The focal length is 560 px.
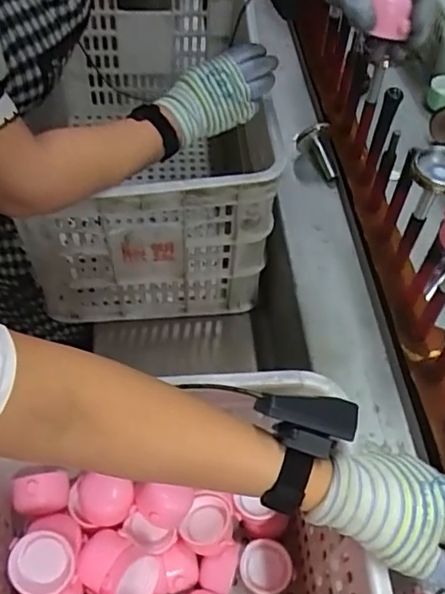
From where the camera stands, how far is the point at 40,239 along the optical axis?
69.3 cm

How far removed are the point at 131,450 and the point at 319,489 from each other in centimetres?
13.6

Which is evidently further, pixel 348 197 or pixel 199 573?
pixel 348 197

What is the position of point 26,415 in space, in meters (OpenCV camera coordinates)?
(-0.119, 0.072, 0.337)

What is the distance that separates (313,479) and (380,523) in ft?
0.19

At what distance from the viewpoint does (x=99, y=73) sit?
102.3 cm

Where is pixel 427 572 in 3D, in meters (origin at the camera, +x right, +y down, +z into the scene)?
(0.145, 0.195, 0.394)

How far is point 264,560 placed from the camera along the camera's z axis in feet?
2.10

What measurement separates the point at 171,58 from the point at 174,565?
2.705ft

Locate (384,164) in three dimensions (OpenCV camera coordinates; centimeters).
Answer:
(19.7, -16.1, 68.9)

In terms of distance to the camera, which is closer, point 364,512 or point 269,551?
point 364,512

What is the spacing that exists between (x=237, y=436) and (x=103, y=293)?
1.632 feet

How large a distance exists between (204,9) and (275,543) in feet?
2.73

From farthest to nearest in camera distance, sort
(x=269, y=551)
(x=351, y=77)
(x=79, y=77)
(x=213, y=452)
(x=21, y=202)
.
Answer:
(x=79, y=77)
(x=351, y=77)
(x=269, y=551)
(x=21, y=202)
(x=213, y=452)

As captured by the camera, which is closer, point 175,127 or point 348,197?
point 175,127

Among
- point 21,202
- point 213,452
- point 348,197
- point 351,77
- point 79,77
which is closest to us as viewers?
point 213,452

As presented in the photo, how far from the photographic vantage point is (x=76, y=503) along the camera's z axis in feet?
1.99

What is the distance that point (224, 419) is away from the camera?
390mm

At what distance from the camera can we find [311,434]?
38.8 centimetres

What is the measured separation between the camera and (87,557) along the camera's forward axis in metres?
0.57

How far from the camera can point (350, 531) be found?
1.313 feet

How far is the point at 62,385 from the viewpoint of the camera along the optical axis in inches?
13.63

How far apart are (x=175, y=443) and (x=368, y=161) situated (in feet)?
1.84
